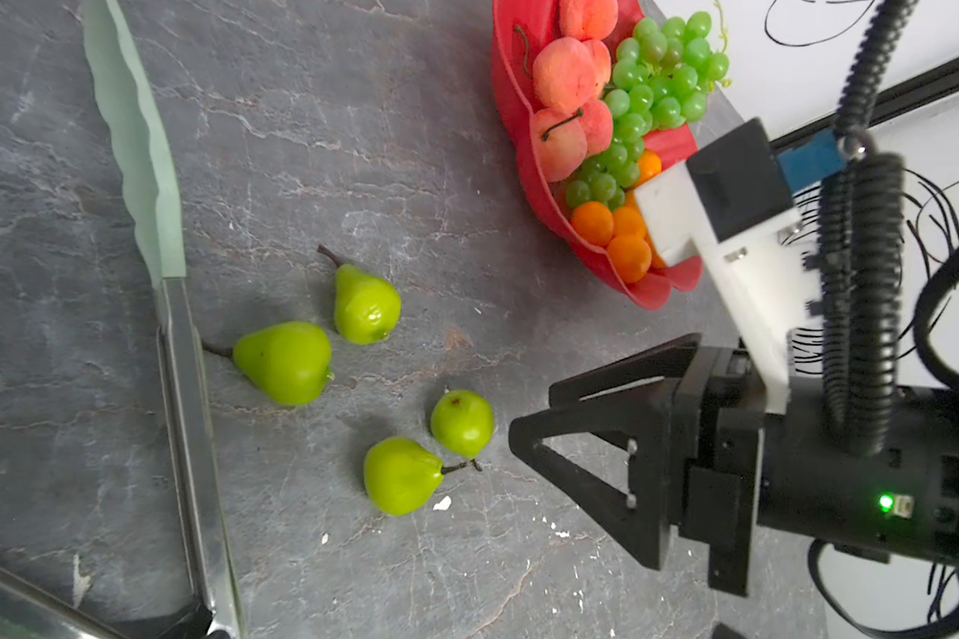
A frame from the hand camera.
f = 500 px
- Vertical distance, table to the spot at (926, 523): 17.9 centimetres.
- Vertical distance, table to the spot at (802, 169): 16.9 centimetres.
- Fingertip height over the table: 12.7 centimetres.
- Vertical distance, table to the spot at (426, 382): 0.0 centimetres.
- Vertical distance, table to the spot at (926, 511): 18.0 centimetres.
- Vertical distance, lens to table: 20.4 centimetres.
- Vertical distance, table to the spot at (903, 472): 17.7 centimetres.
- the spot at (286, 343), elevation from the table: 2.6 centimetres.
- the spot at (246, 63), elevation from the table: 0.0 centimetres.
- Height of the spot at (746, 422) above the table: 14.6 centimetres.
